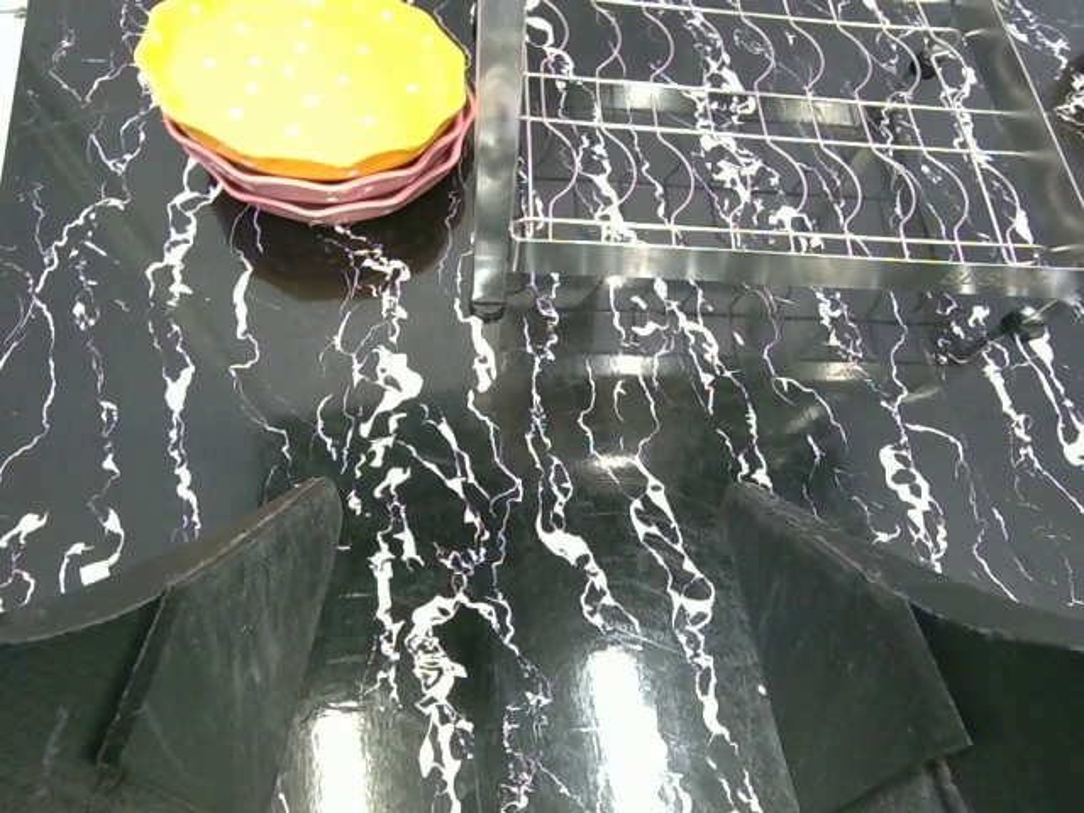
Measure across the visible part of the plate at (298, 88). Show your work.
Real size ≈ 18.3 cm
Edge pixels: (151, 89), (464, 89)
Size in the image = 464 − 151 = 313 px
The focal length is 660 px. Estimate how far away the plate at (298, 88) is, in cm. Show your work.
Distance from the camera = focal length × real size / size in the image = 660 × 18.3 / 313 = 38.6 cm
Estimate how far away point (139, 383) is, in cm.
38.0
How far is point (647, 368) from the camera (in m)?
0.420
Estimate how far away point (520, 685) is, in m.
0.340
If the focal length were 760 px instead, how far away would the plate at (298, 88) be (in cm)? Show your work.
Distance from the camera = focal length × real size / size in the image = 760 × 18.3 / 313 = 44.4 cm
